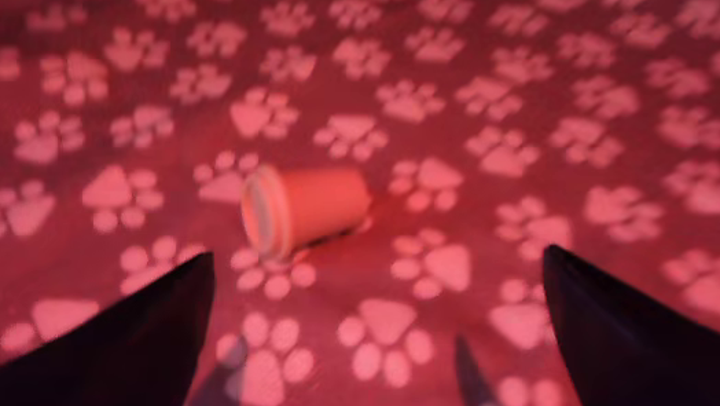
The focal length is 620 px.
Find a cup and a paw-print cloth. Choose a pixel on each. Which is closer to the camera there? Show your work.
Cup: pixel (293, 208), depth ≈ 22.4 cm
Paw-print cloth: pixel (540, 52), depth ≈ 35.0 cm
Depths: 22.4 < 35.0
Closer: cup
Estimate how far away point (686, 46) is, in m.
0.36
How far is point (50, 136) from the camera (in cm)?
28.6
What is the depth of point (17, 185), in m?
0.26
